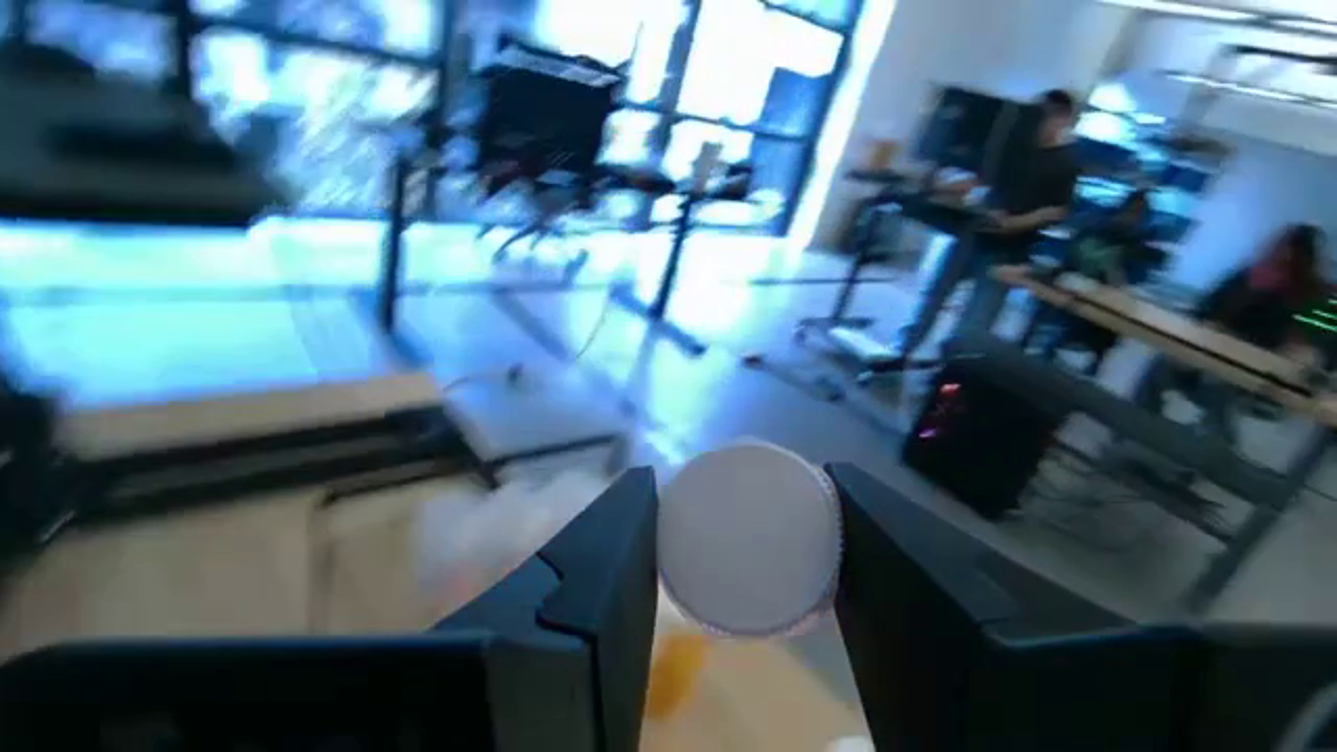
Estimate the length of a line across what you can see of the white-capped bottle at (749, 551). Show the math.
Physical span ≈ 2.7 cm
Edge pixels: (749, 441), (749, 636)
Span in pixels = 636 - 441 = 195 px
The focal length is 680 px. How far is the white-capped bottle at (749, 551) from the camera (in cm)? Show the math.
Distance = focal length × physical span / span in pixels = 680 × 2.7 / 195 = 9.4 cm
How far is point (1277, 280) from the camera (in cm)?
305.4
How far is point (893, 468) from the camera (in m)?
2.779
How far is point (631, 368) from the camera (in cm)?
290.6
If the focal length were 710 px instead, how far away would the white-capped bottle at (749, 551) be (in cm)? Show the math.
Distance = focal length × physical span / span in pixels = 710 × 2.7 / 195 = 9.8 cm
